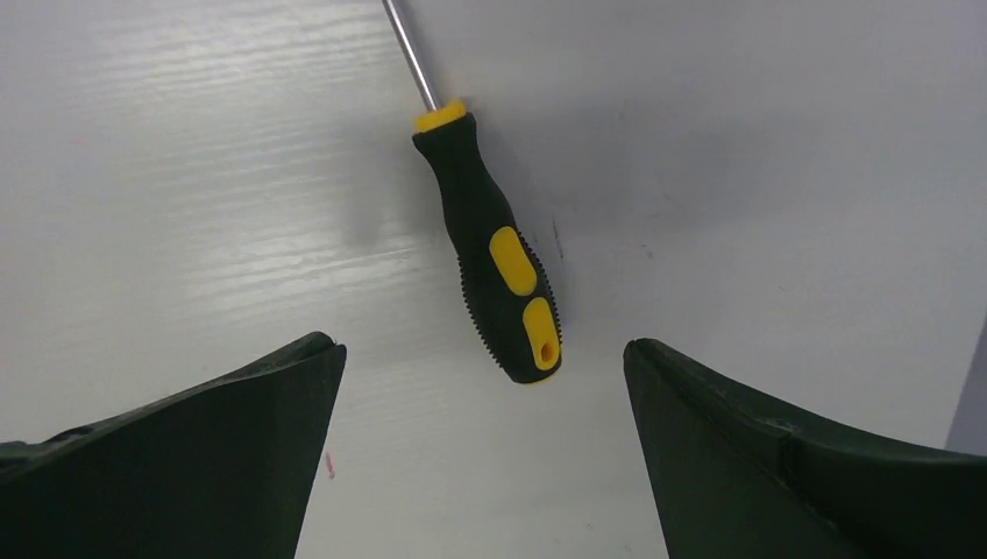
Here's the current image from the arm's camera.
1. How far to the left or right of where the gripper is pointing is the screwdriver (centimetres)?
right 0.7
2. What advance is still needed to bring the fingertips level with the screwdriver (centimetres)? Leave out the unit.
2.7
